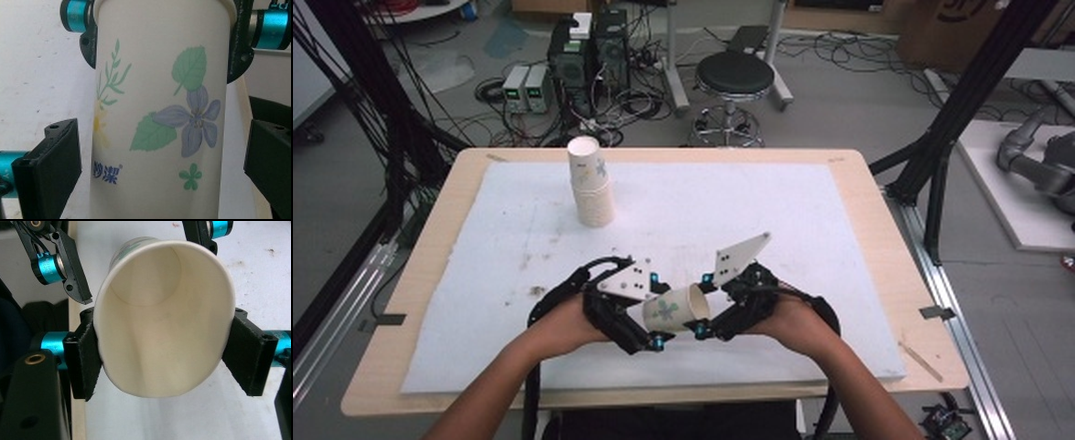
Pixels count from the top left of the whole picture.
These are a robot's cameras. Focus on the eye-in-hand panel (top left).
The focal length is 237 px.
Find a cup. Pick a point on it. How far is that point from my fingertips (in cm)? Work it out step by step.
Where the fingertips would meet: pixel (162, 146), depth: about 11.4 cm
Cup: pixel (158, 124), depth: about 8.0 cm
Forward = object depth - fingertip depth = 8.0 - 11.4 = -3.4 cm
Right of the fingertips: about -0.4 cm
Down from the fingertips: about -0.9 cm
Distance = sqrt(forward^2 + right^2 + down^2) = sqrt((-3.4)^2 + (-0.4)^2 + (-0.9)^2) = 3.5 cm
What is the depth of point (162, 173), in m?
0.08
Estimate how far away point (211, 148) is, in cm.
8.6
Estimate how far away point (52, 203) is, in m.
0.08
